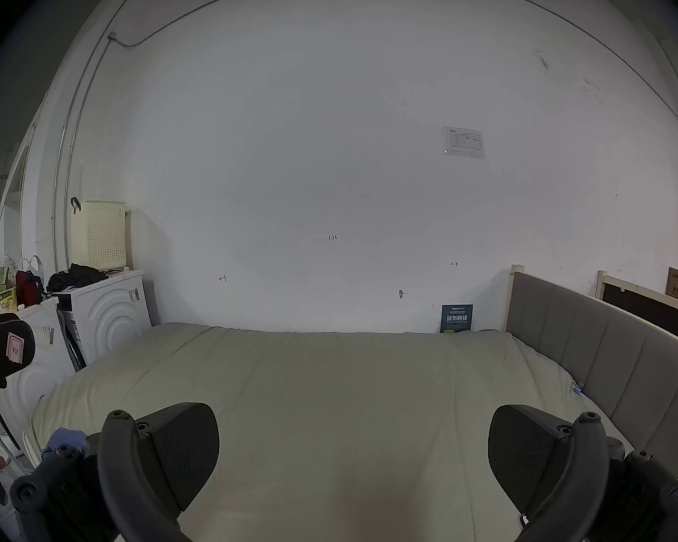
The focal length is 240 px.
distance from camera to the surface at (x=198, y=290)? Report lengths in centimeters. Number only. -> 131.5
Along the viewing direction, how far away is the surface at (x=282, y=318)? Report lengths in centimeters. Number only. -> 126.6
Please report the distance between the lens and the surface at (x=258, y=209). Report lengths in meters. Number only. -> 1.199
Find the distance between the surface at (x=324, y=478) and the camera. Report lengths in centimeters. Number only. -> 37.3
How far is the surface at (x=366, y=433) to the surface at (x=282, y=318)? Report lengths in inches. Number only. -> 33.9
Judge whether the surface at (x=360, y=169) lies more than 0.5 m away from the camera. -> yes
